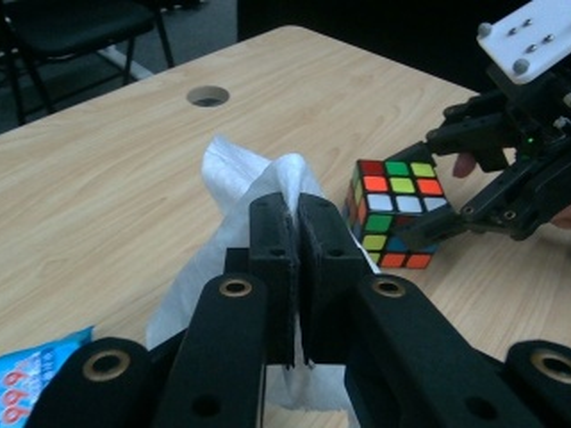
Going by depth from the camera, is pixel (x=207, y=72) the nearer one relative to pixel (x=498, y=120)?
no
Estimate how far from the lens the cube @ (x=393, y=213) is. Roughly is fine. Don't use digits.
twenty-five centimetres
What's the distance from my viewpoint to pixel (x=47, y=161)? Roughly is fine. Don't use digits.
thirty-five centimetres
